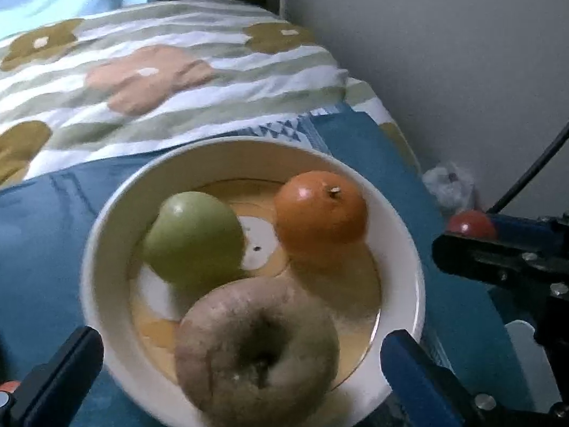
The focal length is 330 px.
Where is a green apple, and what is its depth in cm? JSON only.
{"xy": [195, 243], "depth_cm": 16.2}
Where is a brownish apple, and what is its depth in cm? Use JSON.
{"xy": [256, 353], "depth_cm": 12.1}
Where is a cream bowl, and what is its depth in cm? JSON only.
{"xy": [409, 251], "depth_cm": 18.9}
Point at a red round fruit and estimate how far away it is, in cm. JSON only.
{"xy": [472, 224], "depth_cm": 12.4}
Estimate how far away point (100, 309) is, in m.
0.157
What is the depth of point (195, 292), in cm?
19.3
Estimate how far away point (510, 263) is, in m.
0.095
